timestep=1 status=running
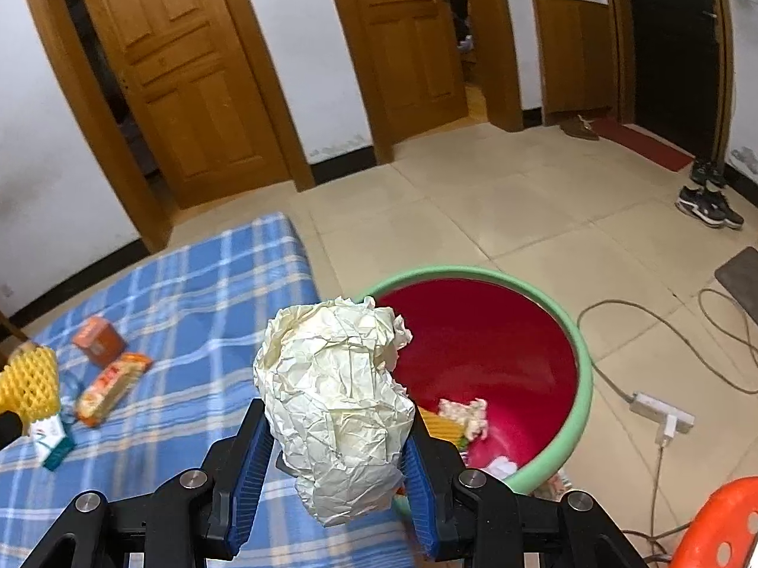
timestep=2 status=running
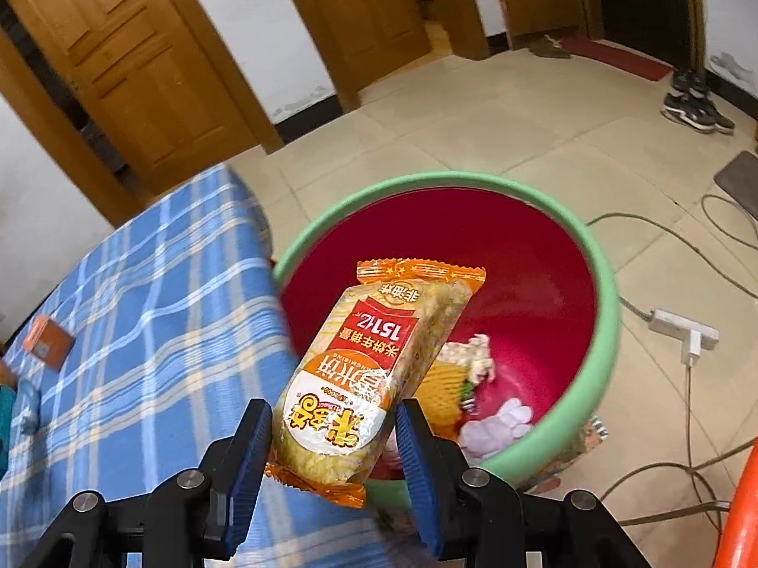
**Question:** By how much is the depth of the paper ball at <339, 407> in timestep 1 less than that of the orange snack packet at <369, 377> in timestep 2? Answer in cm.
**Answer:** 2.3 cm

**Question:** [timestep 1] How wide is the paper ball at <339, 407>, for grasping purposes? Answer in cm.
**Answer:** 4.3 cm

